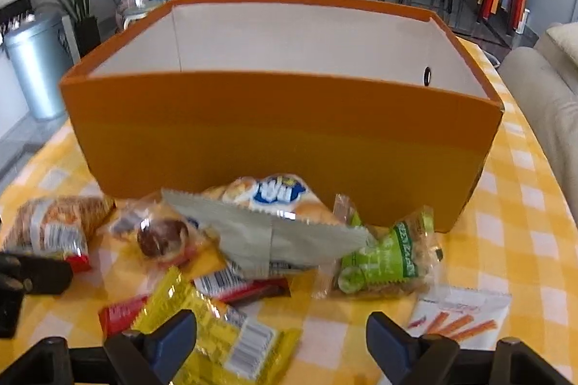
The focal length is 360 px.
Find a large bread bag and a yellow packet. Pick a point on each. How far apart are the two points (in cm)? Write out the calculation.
Large bread bag: at (283, 220), depth ≈ 18.1 cm
Yellow packet: at (225, 350), depth ≈ 19.4 cm
Offset in the image plane ≈ 8.0 cm
Depth offset = 19.4 - 18.1 = 1.3 cm
Straight-line distance = √(offset in the image plane² + depth offset²) = √(8.0² + 1.3²) = 8.1 cm
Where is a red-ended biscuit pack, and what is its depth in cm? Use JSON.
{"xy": [56, 220], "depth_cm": 21.6}
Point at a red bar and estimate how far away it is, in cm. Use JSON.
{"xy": [239, 285], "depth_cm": 23.1}
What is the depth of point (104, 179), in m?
0.280
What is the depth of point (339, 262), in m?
0.232
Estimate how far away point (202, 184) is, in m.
0.266
